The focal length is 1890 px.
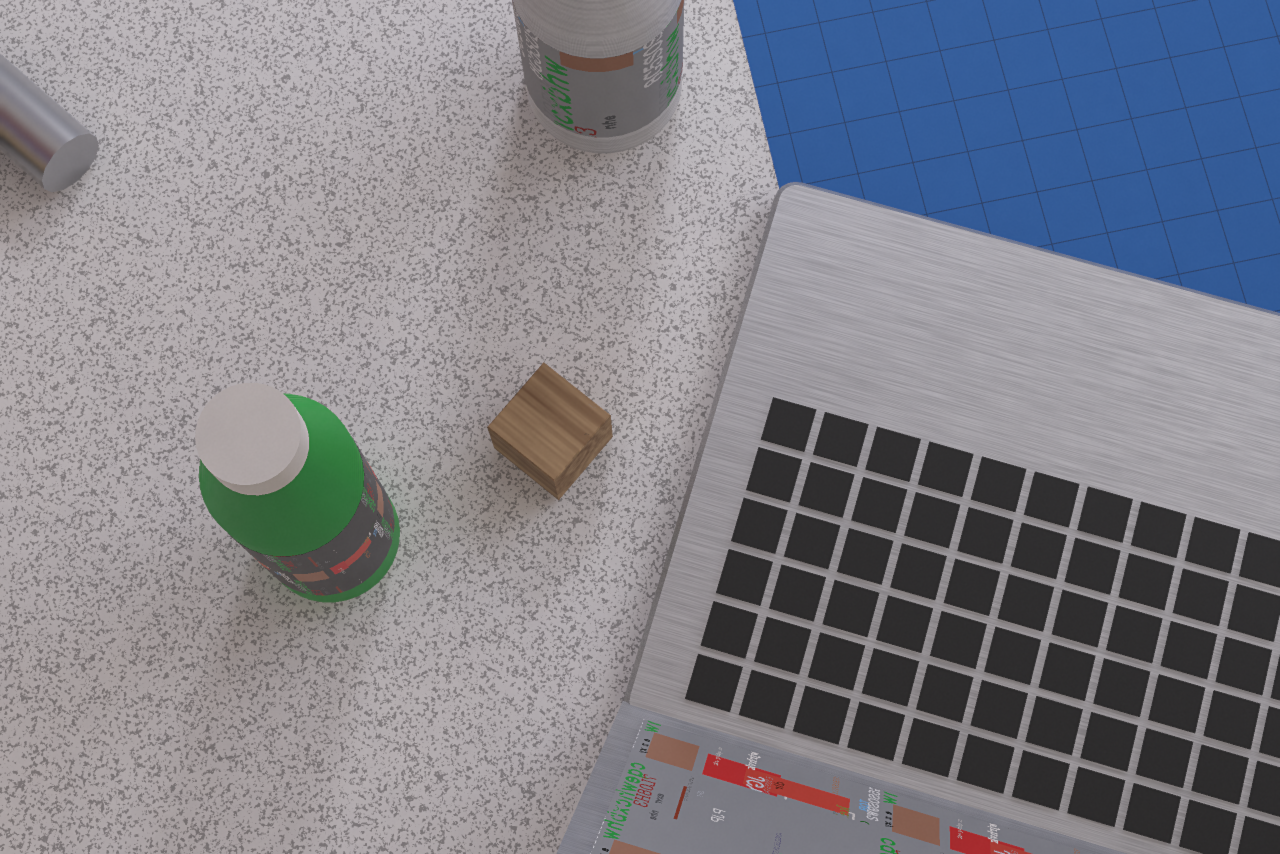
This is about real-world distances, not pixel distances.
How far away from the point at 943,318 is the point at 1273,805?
0.655 ft

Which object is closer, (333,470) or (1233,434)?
(333,470)

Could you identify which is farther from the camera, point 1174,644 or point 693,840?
point 1174,644

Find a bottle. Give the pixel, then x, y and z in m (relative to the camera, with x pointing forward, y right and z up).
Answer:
(295, 492), at (0.553, -0.101, -0.019)

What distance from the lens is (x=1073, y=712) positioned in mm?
640

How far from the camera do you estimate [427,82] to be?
71.7cm

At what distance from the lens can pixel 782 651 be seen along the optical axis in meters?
0.646

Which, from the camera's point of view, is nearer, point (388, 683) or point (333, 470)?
point (333, 470)

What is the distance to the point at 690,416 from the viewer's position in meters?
0.682

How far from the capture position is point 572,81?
65.2 centimetres

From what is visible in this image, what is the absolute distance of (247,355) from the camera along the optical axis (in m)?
0.690

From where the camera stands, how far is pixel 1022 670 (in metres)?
0.643

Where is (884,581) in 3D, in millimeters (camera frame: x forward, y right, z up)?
(653, 84, -53)

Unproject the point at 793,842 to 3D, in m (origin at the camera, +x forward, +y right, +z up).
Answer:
(0.573, 0.047, -0.126)

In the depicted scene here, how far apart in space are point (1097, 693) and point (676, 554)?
15.0 cm

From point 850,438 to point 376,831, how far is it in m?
0.212

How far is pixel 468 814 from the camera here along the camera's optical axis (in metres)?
0.646

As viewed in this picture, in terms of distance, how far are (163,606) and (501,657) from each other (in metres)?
0.121
